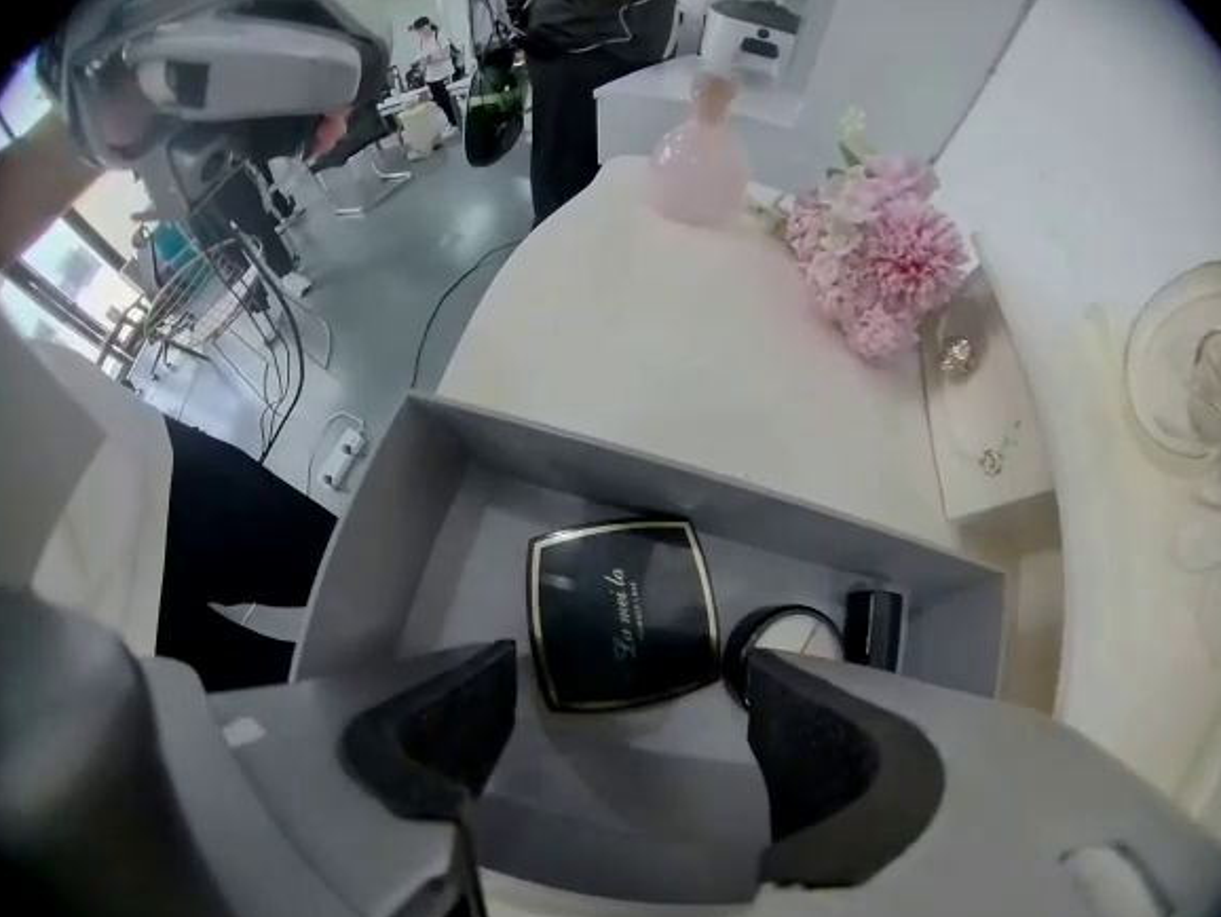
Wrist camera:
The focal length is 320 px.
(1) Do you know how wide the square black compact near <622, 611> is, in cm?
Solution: Somewhere near 6.5cm.
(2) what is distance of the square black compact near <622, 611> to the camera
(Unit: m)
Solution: 0.104m or so.
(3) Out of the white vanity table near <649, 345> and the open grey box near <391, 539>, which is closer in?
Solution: Should be the open grey box.
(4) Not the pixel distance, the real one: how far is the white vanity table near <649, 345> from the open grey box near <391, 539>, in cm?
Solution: Approximately 15.0cm.
